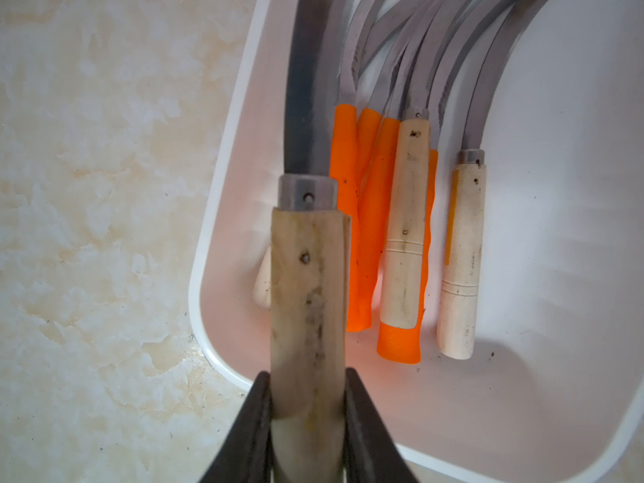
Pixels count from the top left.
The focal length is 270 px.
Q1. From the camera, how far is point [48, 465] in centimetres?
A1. 25.9 cm

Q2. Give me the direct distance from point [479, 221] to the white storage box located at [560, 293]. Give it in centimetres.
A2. 7.5 cm

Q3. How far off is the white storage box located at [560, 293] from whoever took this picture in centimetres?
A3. 19.8 cm

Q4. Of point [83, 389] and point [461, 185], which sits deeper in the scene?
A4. point [83, 389]

